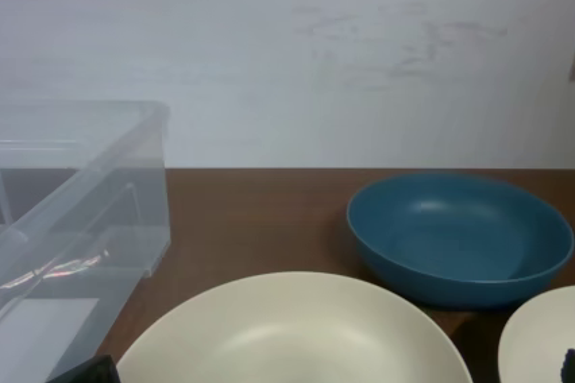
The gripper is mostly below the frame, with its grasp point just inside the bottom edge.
**Question:** Please report the distance between the lens and the container near [35, 215]. (Unit: inches) Reply in plain English.
**Answer:** Around 9.5 inches.

**Question:** How far is it from the fingertips to the blue bowl near [467, 244] in inches? Reply in plain English.
**Answer:** The fingertips are 15.1 inches from the blue bowl near [467, 244].

**Question:** find the forward offset of the white bowl near [297, 368] from the fingertips along the tool axis
(Unit: inches) Reply in plain English.
**Answer:** Estimated 6.6 inches.

**Question:** Please say if the white bowl near [297, 368] is on the left or right of the tool. Reply in plain English.
**Answer:** For the white bowl near [297, 368], it's left.

**Question:** Relative to the hand, does the container near [35, 215] fall on the left or right? Reply in plain English.
**Answer:** Looks like left.

